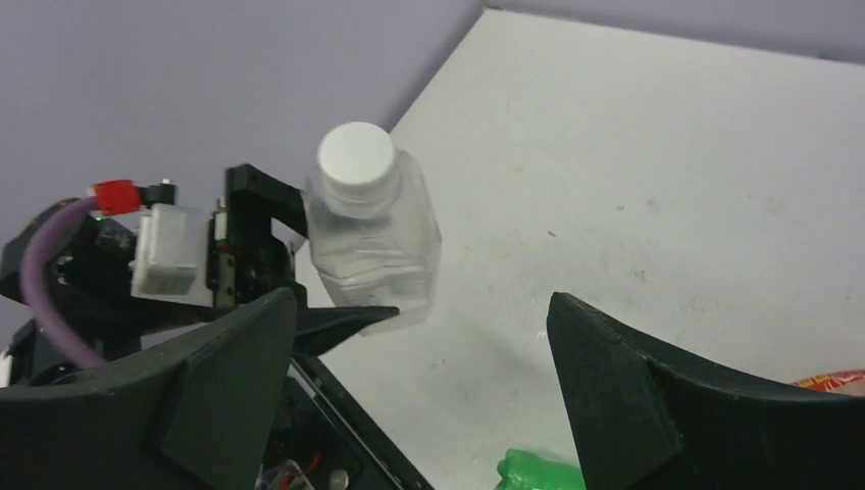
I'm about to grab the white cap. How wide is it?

About 1.5 inches across.

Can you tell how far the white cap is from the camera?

The depth is 8.8 inches.

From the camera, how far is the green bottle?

18.0 inches from the camera.

